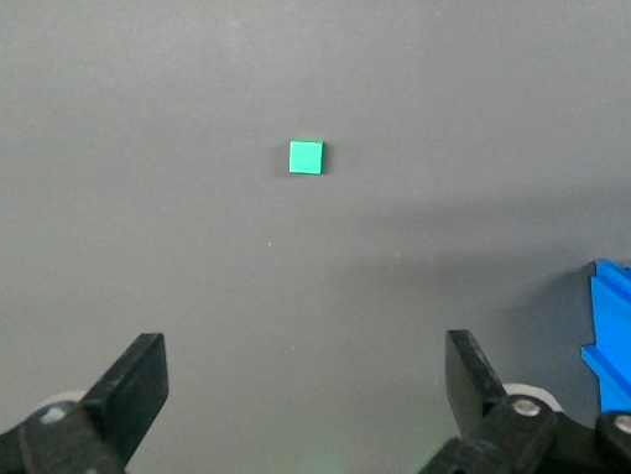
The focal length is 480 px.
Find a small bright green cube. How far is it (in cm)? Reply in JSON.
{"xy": [304, 151], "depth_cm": 54.8}
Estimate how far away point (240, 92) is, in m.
0.569
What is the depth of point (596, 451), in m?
0.097
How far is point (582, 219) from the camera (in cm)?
58.7
